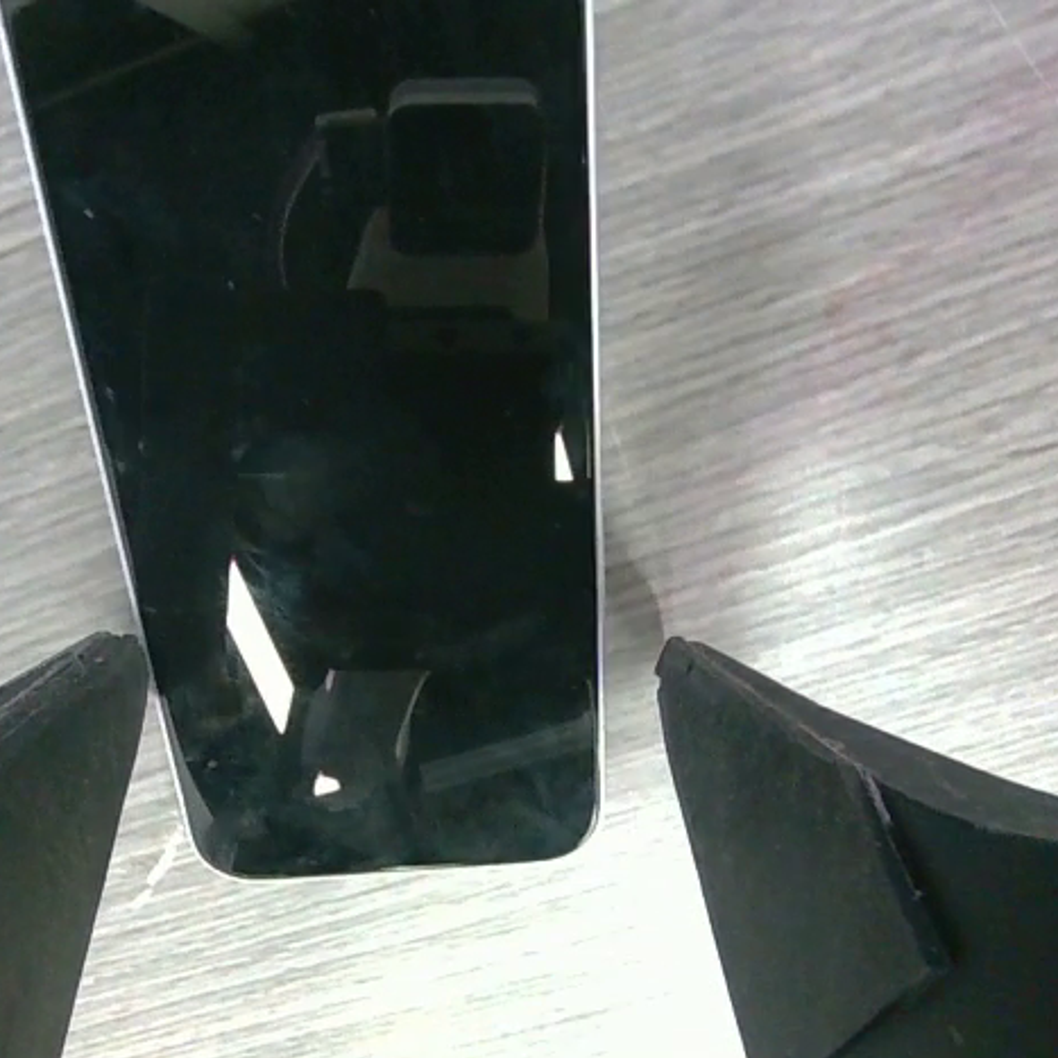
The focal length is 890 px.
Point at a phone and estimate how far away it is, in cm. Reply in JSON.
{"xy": [316, 205], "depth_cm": 12.4}
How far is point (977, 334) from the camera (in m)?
0.137
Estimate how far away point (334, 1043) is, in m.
0.192
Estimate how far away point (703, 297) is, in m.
0.135
